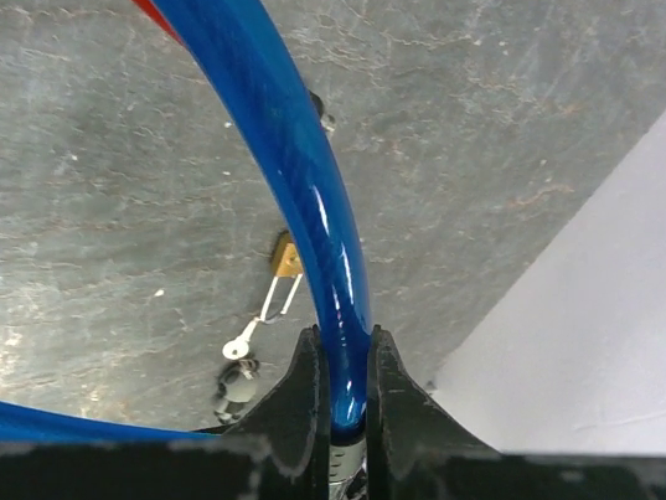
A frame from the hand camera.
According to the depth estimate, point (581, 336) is 718 mm from the camera.
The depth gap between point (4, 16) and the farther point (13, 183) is 33 mm.
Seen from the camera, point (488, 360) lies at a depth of 781 mm.
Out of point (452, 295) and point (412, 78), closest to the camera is point (412, 78).
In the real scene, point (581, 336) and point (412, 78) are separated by 559 mm, point to point.
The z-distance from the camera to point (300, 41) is 232 mm.
